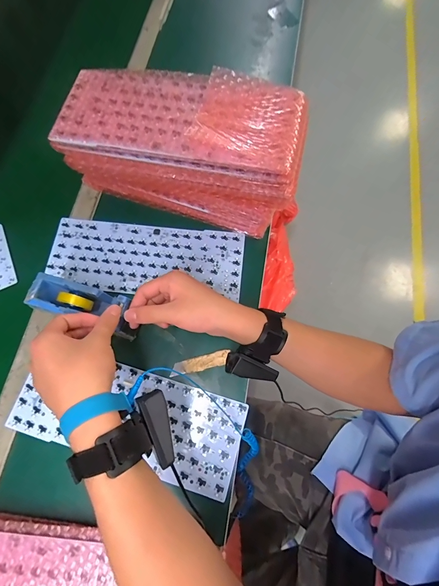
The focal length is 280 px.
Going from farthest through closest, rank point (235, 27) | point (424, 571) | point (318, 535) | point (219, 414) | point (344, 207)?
point (344, 207) > point (235, 27) > point (318, 535) > point (219, 414) > point (424, 571)

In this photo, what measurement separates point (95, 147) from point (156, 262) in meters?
0.176

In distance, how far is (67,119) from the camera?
1.233 ft

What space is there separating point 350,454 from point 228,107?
55.2cm

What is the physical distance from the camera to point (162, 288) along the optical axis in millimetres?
365

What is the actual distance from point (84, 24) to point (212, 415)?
1709 mm

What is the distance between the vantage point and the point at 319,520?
458 mm

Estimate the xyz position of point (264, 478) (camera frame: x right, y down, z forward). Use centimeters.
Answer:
(7.7, 31.6, 48.5)

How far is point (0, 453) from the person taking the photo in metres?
0.381

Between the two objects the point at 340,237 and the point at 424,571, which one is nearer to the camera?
the point at 424,571

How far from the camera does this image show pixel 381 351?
0.388 meters

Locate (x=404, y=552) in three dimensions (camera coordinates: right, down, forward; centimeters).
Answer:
(17.9, 25.0, 27.4)

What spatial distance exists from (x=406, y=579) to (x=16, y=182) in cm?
86.4

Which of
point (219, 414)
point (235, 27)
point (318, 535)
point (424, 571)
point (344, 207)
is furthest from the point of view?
point (344, 207)

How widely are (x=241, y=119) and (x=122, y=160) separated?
0.530ft

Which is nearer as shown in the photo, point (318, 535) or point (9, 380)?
point (9, 380)

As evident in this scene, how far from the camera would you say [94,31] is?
1.278 metres

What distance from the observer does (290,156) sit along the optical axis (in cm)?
33.6

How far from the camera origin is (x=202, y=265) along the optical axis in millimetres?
455

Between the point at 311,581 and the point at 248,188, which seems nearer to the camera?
the point at 248,188

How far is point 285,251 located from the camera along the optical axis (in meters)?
1.119

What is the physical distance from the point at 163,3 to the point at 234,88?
0.500 metres

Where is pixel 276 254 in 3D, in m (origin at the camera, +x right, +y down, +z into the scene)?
(0.217, -0.147, 1.087)
